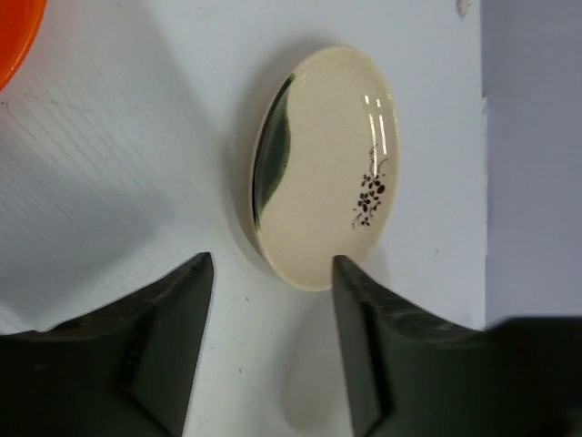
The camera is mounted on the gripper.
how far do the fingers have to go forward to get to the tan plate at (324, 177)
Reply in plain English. The forward distance from the fingertips along the gripper's pointing direction to the tan plate at (324, 177) is 4 in.
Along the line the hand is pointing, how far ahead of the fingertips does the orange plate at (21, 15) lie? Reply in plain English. Measured along the approach axis, the fingertips are short of the orange plate at (21, 15) by 1 in.
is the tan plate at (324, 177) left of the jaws no
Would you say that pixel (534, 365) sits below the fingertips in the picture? Yes.
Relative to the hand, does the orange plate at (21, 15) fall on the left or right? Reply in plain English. To line up with the orange plate at (21, 15), the gripper must shift left.
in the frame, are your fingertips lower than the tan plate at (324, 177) Yes.
